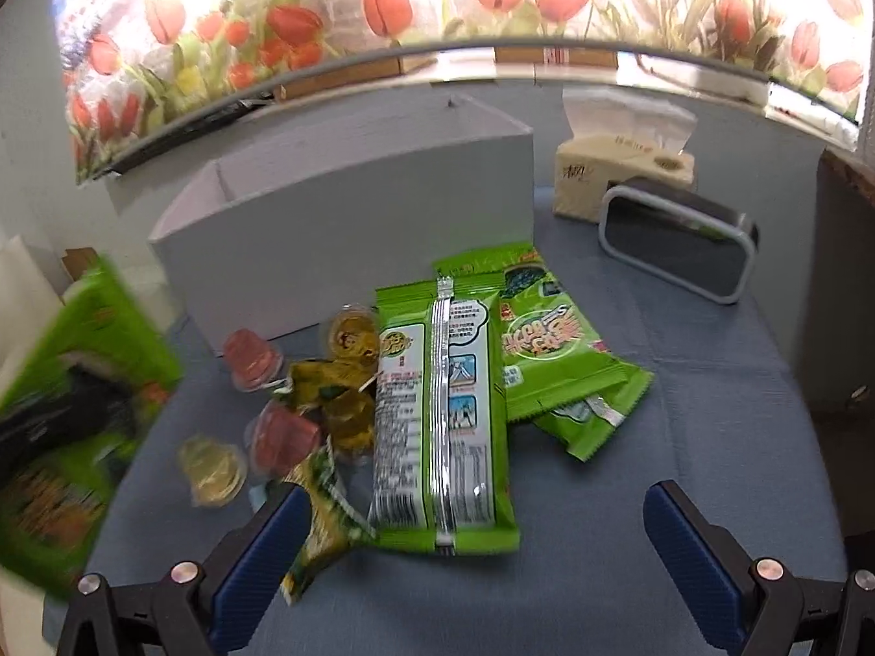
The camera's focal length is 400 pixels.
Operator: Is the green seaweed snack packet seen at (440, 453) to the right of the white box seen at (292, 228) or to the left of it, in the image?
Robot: right
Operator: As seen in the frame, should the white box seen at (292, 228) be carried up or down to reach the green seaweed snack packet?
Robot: down
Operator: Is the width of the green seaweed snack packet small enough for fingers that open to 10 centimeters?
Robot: Yes
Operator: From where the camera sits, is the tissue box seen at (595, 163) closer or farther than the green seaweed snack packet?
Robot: farther
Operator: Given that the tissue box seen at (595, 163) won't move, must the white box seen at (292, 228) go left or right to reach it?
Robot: right
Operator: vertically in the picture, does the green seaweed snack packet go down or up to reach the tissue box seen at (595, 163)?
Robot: up
